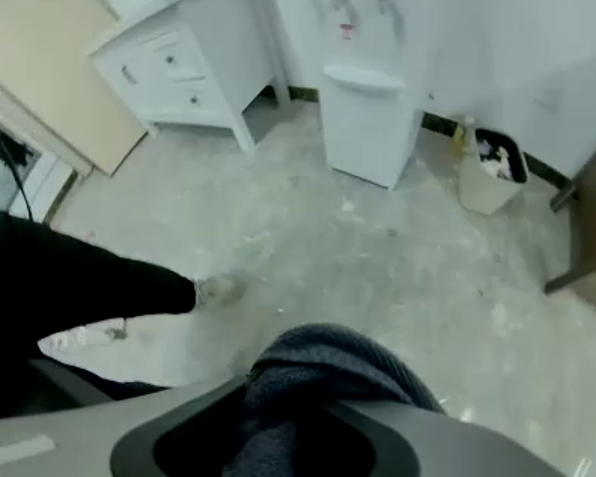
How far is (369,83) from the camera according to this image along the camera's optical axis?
1.876 feet

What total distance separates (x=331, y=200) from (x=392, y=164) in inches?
11.10

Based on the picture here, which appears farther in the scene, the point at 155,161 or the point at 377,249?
the point at 155,161

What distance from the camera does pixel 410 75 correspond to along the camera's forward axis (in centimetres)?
51.7

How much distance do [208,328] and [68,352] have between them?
1.033 meters

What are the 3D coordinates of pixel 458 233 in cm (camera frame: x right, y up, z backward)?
(62.7, 3.0, -81.2)

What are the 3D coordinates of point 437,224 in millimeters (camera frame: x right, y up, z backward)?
(549, 63, -843)

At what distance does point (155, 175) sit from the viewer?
1.306m

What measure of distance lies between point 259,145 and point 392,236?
33.19 inches

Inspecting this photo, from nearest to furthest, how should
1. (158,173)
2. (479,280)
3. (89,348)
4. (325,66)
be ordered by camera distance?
(325,66) → (479,280) → (89,348) → (158,173)

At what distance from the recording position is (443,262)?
776mm

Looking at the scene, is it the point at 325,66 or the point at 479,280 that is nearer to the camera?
the point at 325,66

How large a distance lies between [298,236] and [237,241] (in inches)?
10.71

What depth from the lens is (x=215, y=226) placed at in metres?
1.024

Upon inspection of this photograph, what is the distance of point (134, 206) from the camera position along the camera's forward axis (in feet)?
4.010

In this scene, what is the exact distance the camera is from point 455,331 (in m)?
0.665

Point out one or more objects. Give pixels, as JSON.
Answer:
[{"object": "dark blue-grey knitted cloth", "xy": [301, 370]}]

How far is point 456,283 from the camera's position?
0.735m
